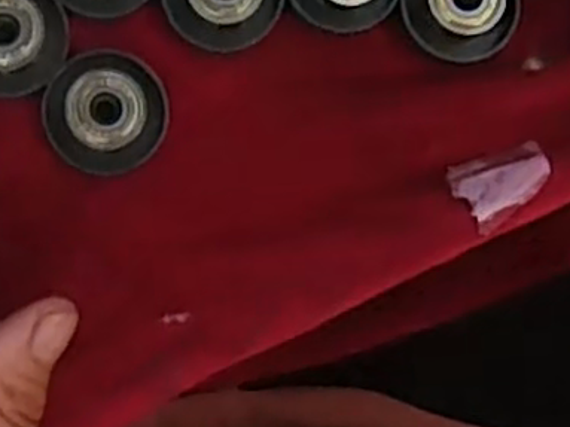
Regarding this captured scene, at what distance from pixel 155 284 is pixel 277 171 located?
46 millimetres

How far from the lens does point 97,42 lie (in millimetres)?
264

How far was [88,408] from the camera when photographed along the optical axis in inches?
9.85

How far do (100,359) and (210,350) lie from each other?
0.03 m

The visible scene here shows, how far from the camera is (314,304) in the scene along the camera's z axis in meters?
0.27

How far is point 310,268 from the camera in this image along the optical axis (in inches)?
10.72

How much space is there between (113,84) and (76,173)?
0.090 ft

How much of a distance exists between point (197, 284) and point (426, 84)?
0.277 feet

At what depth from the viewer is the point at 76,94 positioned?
0.25m

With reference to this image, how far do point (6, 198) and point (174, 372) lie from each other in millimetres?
66

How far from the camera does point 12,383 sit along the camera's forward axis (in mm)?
215

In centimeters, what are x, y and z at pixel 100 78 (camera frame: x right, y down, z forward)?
(-4.8, -3.5, 25.1)

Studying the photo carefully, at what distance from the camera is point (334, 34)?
27.4cm

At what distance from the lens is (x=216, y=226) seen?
0.27 metres

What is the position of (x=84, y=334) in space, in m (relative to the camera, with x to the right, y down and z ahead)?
(-0.053, 0.032, 0.254)

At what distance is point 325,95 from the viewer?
0.27 m

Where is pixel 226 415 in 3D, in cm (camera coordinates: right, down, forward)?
(-2.4, 8.2, 39.1)
